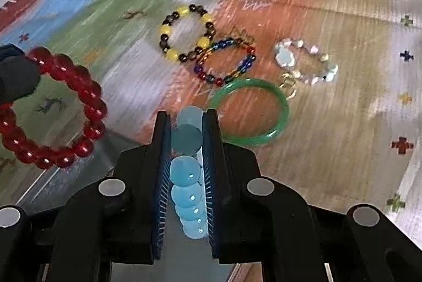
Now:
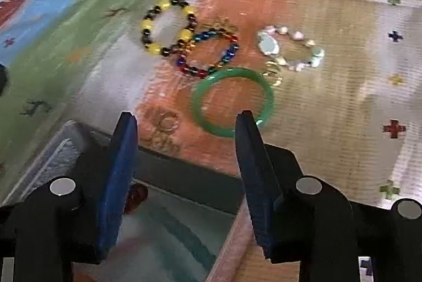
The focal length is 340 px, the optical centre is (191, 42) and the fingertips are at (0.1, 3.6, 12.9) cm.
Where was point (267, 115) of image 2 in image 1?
[282, 127]
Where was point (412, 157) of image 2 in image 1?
[418, 173]
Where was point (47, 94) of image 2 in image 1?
[62, 93]
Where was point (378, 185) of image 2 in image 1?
[385, 198]
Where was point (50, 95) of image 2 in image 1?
[65, 94]
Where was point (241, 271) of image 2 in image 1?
[250, 277]
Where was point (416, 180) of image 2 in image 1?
[420, 195]
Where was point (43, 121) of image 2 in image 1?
[57, 119]
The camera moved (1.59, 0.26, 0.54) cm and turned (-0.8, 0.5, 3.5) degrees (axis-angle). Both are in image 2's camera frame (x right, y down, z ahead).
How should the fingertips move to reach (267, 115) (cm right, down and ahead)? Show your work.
Same point in image 1: (282, 127)
Lens distortion: too large to triangulate
Depth by eye ≈ 28.0 cm
Right of the camera ≈ 6.5 cm
Down from the camera ≈ 6.2 cm
Offset = (right, down, depth) − fingertips = (6.5, 6.2, 28.0) − (0.1, 3.6, 12.9) = (6.4, 2.6, 15.1) cm
Between the fingers? no
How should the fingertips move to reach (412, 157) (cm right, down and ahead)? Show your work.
Same point in image 1: (418, 173)
Lens distortion: too large to triangulate
Depth by eye ≈ 21.2 cm
Right of the camera ≈ 17.2 cm
Down from the camera ≈ 8.9 cm
Offset = (right, down, depth) − fingertips = (17.2, 8.9, 21.2) − (0.1, 3.6, 12.9) = (17.1, 5.3, 8.3) cm
Between the fingers? no
